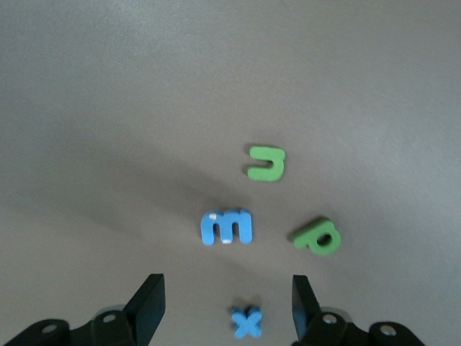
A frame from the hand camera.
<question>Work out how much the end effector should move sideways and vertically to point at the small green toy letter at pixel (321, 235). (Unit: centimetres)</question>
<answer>right: 6.7; up: 1.9</answer>
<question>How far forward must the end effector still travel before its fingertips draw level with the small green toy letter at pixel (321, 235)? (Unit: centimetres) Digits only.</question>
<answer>6.2</answer>
